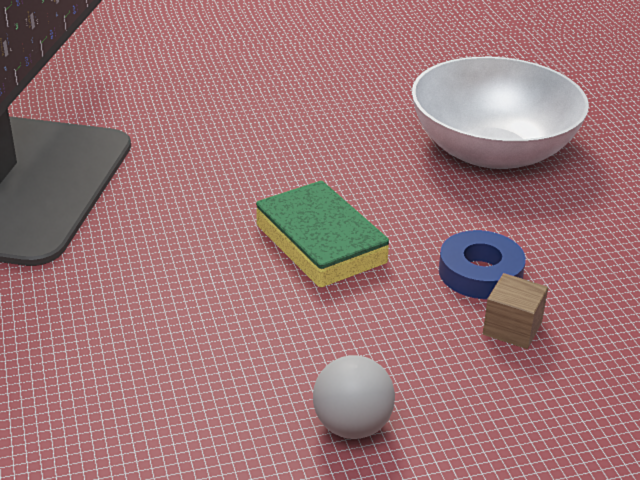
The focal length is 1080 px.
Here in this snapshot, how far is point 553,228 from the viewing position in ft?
3.151

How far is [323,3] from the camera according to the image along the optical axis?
1.346 metres

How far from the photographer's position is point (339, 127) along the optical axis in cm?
109.8

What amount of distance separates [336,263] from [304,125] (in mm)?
262

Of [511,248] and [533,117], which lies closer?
[511,248]

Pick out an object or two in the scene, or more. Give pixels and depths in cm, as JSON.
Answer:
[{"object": "sponge", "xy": [322, 233], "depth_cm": 90.3}, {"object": "bowl", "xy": [498, 110], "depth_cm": 110.7}]

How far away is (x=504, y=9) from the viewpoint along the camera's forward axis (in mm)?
1343

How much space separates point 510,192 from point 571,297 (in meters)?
0.157

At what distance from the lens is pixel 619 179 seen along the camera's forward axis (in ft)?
3.375

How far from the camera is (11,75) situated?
954mm

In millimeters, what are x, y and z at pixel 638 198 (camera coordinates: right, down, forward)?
(296, -39, 1003)

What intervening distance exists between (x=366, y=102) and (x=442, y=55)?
147 mm

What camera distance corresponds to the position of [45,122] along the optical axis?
1073 millimetres

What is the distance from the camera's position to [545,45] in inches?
49.70

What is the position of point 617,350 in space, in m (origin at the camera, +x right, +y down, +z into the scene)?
(0.229, 0.085, 0.830)

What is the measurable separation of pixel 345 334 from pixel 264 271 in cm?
10.3

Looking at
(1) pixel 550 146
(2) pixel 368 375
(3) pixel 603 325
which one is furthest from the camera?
(1) pixel 550 146

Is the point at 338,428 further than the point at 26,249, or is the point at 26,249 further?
the point at 26,249
